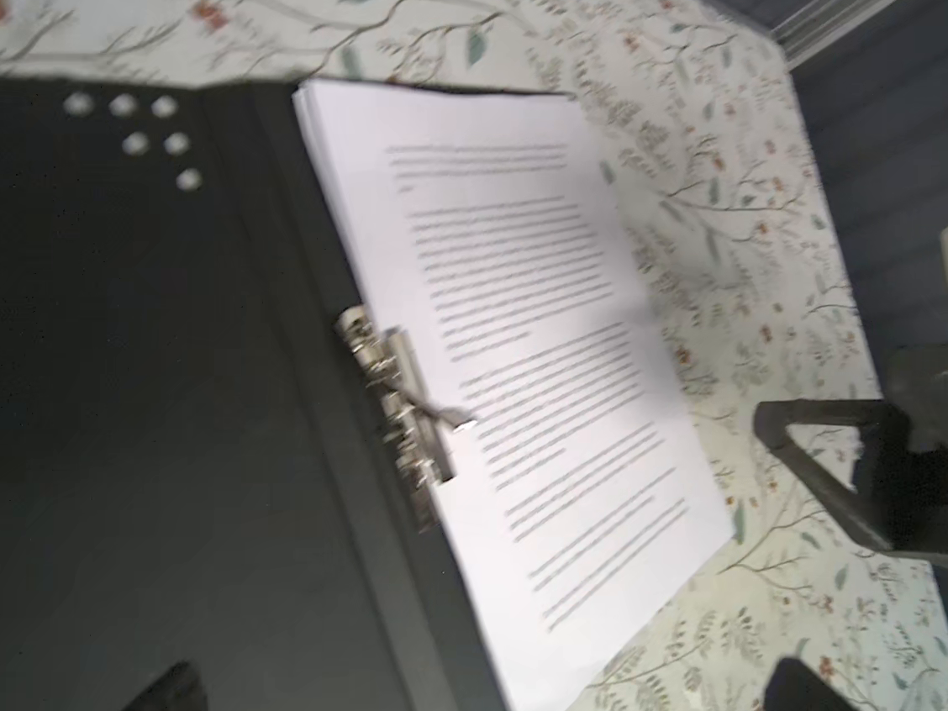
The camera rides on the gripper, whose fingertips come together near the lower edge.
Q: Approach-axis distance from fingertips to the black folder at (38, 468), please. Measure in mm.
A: 92 mm
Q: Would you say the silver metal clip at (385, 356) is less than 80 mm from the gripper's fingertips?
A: no
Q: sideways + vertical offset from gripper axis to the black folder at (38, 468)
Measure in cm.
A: left 14.3 cm and down 2.2 cm
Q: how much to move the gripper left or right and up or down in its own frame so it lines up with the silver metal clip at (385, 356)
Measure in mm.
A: left 43 mm and down 26 mm
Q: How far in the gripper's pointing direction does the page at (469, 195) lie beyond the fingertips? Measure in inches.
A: 10.7 in
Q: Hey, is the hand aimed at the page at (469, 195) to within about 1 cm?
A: no
